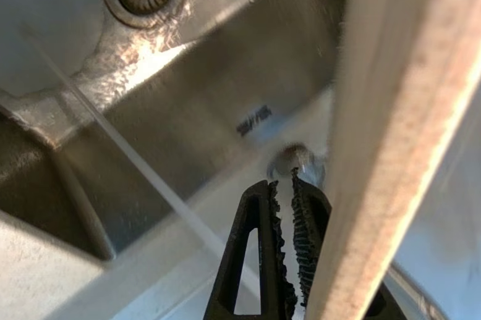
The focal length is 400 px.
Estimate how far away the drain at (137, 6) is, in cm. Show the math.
Real span: about 9.2 cm
Edge pixels: (107, 6), (178, 6)
Span in the image = 178 - 107 = 71 px
Depth = focal length * real span / span in the image = 400 * 9.2 / 71 = 51.8 cm
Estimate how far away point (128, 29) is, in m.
0.51
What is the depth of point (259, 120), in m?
0.52
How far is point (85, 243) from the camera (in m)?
0.46
